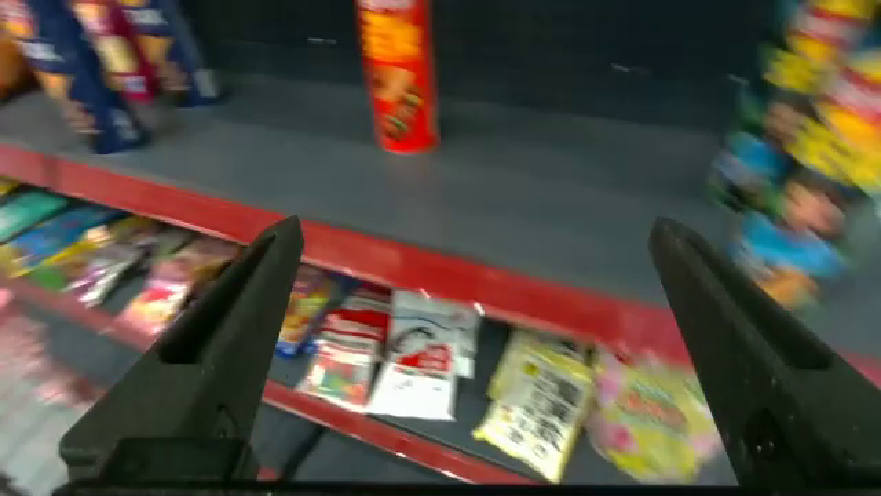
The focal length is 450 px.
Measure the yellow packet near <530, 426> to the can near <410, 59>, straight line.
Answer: ~53.4 cm
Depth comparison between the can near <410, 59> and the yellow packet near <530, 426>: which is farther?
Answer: the yellow packet
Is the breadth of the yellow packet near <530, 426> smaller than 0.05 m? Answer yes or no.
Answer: no
